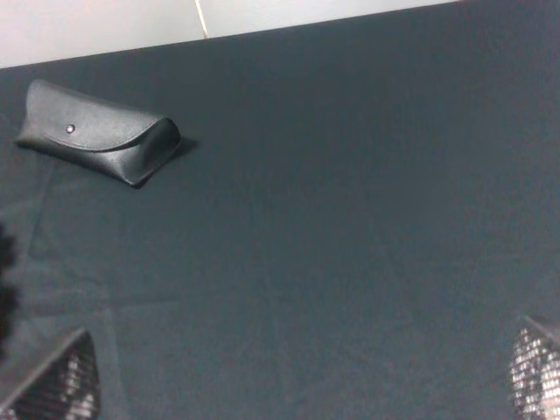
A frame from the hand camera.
(1) Tell me how much more distant the point at (45, 136) is than the point at (401, 391).
Solution: 167 millimeters
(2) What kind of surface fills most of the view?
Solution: A dark, slightly creased cloth
(3) What's the depth of the case @ (97, 133) in this frame?
Solution: 484 millimeters
(4) Depth reading at the point at (64, 385)?
Solution: 99 millimeters
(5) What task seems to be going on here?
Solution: The gripper may be about to pick up the black case, but it isn't holding anything yet.
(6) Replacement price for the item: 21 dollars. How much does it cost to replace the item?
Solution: 21 dollars
(7) What's farther from the viewpoint: the point at (52, 213) or the point at (453, 46)?
Solution: the point at (453, 46)
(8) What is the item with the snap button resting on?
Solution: It is resting on a dark cloth.
